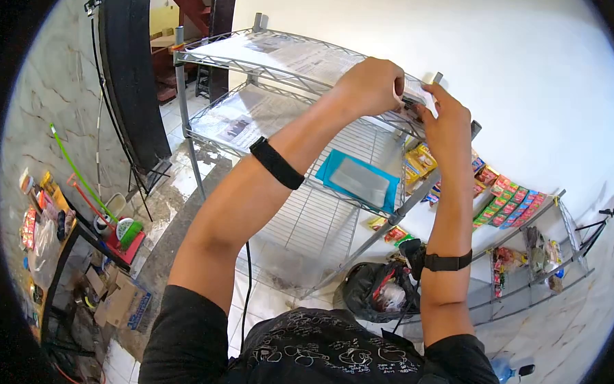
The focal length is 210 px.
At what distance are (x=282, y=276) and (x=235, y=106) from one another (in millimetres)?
1034

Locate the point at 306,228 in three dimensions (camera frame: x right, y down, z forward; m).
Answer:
(-0.001, 0.141, 0.813)

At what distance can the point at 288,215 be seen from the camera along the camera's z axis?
830mm

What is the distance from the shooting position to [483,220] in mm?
697

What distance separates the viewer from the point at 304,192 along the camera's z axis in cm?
90.3

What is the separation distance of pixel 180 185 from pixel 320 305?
1.56m

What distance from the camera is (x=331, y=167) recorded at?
0.48 metres

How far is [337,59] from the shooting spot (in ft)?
1.36

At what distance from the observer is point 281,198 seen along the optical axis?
0.794 ft

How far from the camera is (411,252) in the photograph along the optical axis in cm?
32.9

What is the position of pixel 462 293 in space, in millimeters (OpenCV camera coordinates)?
(256, 173, 250)

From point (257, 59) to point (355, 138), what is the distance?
36.6 centimetres

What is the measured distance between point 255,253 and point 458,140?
1111mm

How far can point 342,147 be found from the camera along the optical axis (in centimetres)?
55.2

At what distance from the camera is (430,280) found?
0.27 meters

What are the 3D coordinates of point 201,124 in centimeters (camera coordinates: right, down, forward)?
(-27.9, -17.4, 48.5)

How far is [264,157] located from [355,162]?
0.32m
